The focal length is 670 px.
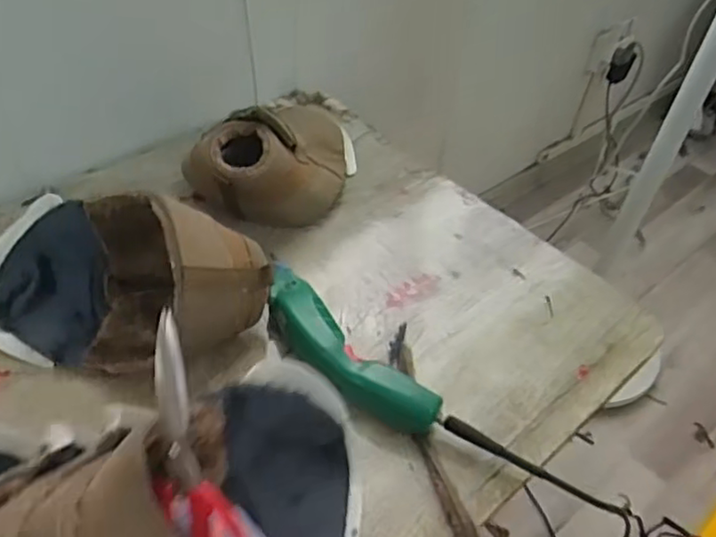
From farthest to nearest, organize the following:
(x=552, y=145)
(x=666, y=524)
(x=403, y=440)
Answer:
(x=552, y=145), (x=666, y=524), (x=403, y=440)

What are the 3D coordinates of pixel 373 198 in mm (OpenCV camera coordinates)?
(19, -88, 843)

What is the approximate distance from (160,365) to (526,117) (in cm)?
165.2

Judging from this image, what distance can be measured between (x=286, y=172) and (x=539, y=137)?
51.87 inches

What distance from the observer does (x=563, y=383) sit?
65.7 cm

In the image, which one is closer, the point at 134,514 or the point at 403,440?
the point at 134,514

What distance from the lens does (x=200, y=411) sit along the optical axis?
418 mm

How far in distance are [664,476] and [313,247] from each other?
845 millimetres

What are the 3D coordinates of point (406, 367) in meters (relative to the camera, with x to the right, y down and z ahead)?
(0.046, 0.094, 0.635)

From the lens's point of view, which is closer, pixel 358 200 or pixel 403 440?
pixel 403 440

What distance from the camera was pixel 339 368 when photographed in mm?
592

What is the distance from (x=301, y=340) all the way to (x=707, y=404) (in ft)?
3.460

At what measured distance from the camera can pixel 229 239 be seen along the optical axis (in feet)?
2.061

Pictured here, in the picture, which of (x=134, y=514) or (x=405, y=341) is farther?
(x=405, y=341)

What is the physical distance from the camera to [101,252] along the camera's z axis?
64.4cm

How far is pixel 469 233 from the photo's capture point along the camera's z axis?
81.6 cm

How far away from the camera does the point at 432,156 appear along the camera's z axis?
1446 millimetres

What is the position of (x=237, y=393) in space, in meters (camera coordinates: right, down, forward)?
(-0.080, 0.083, 0.440)

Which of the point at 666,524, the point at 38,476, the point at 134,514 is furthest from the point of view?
the point at 666,524

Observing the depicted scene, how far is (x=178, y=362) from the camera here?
0.365m

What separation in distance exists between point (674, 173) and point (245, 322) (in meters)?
1.656

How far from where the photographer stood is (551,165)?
1883 mm

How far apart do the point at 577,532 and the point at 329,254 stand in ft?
2.240
